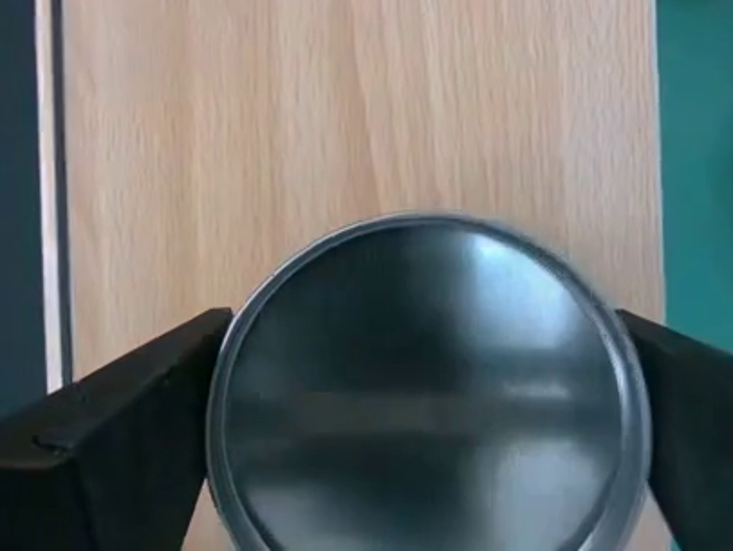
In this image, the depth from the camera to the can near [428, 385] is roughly 3.7 in.
